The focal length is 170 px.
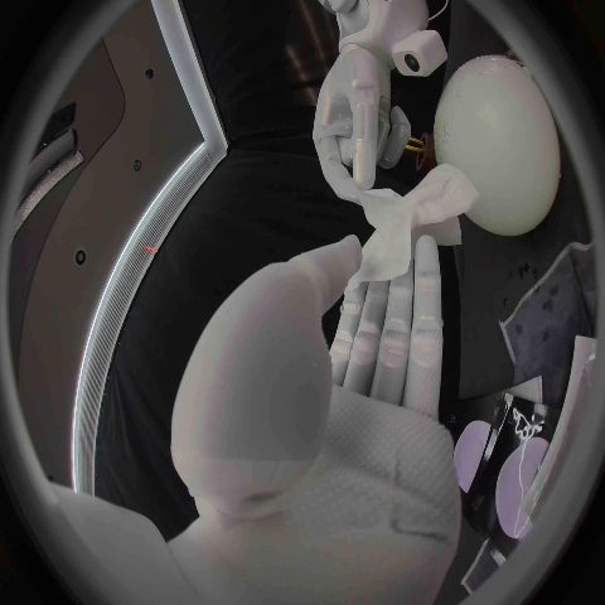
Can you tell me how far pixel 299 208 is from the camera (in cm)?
80.7

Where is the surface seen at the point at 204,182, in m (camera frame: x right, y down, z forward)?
(-0.780, -0.759, 1.076)

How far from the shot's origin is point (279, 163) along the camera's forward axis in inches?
38.43

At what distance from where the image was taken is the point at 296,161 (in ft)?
3.120

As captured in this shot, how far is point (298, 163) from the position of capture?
3.098 feet

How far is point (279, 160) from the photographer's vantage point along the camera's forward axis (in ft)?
3.238

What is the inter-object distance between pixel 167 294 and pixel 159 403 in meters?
0.465

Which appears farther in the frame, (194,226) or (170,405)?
(194,226)

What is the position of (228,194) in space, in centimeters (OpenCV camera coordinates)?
(-48.6, -55.7, 95.0)

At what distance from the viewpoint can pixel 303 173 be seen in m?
0.900

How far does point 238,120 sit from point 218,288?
1.148m

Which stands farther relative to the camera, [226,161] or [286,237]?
[226,161]

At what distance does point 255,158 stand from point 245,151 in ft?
0.600

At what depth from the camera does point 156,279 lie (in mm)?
819

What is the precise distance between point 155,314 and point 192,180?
0.824 m

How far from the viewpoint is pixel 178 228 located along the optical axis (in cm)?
94.0
